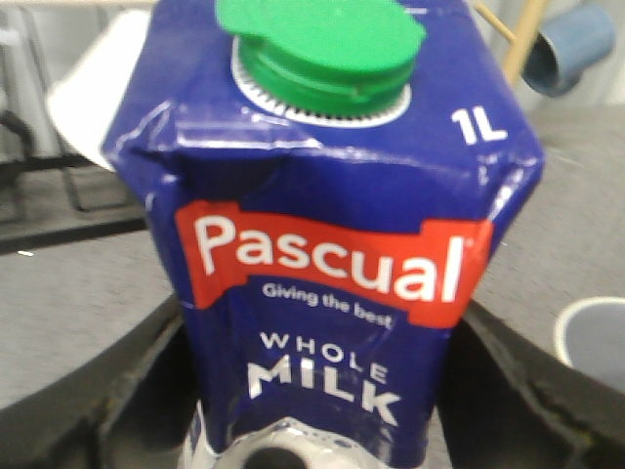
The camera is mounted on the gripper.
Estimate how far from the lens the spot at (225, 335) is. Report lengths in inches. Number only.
3.4
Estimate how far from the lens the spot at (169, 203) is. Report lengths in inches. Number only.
2.7
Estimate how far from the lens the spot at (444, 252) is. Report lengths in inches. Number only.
2.8
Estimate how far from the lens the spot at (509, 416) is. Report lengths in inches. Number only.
3.1
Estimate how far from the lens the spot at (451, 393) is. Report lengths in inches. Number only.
4.1
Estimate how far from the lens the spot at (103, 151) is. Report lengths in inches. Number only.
2.6
